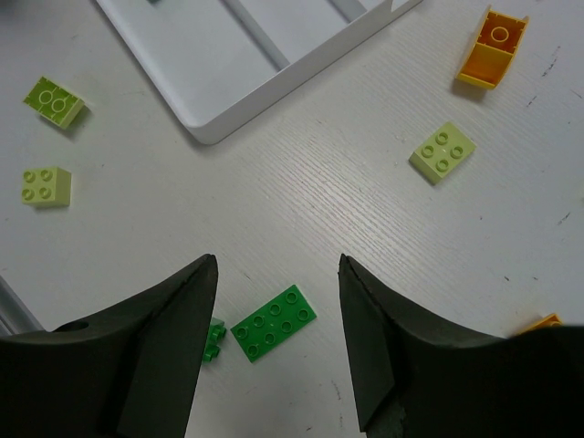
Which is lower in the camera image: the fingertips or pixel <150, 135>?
The fingertips.
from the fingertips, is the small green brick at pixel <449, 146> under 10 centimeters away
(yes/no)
No.
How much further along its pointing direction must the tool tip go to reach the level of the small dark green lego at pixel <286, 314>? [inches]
1.7 inches.
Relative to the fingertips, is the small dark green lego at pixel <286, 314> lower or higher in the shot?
Lower.
